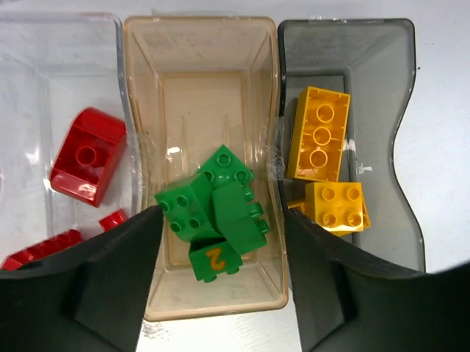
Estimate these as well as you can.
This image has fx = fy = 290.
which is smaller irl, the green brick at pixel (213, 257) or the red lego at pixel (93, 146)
the green brick
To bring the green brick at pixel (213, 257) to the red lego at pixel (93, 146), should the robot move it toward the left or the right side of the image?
left
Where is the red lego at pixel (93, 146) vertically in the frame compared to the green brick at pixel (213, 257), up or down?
up
